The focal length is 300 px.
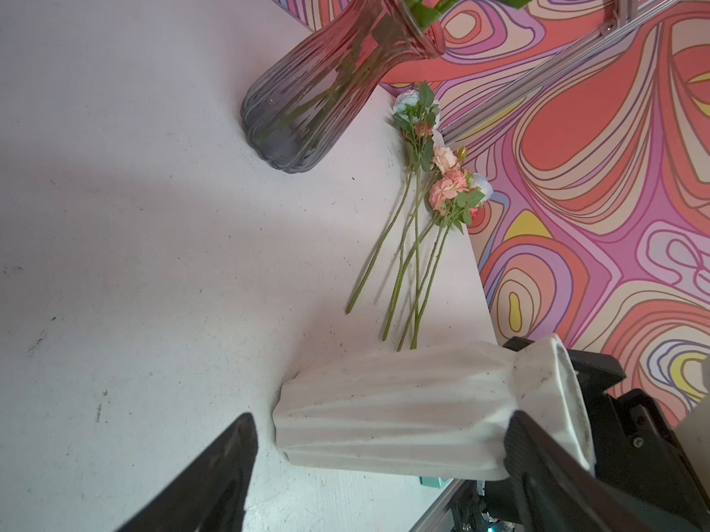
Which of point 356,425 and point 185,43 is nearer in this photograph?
point 356,425

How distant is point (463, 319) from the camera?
2.011 ft

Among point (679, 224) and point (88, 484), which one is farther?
point (679, 224)

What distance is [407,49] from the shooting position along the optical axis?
9.70 inches

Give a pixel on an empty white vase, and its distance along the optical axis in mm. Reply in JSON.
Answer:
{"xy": [392, 415], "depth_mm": 193}

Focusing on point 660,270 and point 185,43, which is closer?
point 185,43

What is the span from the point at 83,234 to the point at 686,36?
0.994m

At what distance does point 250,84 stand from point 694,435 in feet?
1.626

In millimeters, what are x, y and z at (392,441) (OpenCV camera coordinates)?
(25, 104, 190)

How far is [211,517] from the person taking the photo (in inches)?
3.12

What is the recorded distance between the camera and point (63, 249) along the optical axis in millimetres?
222

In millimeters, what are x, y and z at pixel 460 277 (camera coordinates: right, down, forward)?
(243, 25, 659)

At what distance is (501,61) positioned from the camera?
671 mm

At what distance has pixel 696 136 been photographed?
1.682ft

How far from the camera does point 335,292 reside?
15.13 inches

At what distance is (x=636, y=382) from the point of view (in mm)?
563

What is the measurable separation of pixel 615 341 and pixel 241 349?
732mm

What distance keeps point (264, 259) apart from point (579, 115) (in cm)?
77.7
